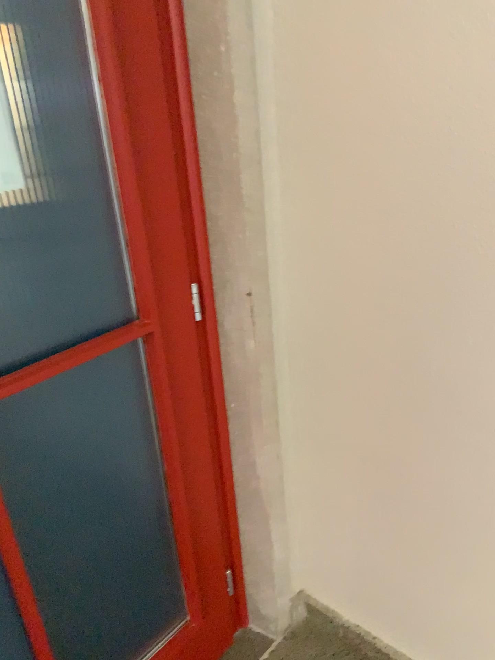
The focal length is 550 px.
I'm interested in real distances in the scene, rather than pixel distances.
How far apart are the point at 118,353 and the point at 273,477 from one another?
0.63 meters

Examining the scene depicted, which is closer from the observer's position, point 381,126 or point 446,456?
point 381,126

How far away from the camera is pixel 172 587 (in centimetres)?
141

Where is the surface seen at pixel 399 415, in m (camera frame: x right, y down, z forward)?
(0.35, 0.21, 1.25)

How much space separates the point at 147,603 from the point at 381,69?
1308mm

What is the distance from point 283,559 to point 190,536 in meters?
0.40

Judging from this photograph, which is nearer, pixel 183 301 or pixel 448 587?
pixel 183 301

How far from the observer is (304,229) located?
1.25m

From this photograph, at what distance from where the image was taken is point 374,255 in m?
1.16

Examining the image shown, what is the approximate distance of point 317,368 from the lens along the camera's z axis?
1.37 m

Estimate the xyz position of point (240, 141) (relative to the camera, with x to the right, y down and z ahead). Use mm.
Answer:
(-13, -365, 1113)

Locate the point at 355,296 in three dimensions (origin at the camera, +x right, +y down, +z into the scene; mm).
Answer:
(243, -58, 1222)

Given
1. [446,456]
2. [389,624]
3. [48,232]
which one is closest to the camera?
[48,232]

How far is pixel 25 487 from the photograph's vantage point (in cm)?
102

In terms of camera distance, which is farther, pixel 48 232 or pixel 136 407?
pixel 136 407

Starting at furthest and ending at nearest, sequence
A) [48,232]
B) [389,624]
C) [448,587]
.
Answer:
[389,624] → [448,587] → [48,232]

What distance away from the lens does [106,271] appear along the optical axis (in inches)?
43.3

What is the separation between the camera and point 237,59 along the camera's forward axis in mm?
1069

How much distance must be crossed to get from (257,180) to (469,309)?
50cm

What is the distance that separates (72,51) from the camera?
964 millimetres

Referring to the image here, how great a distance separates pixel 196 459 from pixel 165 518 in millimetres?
156

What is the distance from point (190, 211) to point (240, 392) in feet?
1.45

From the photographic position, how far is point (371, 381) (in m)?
1.27
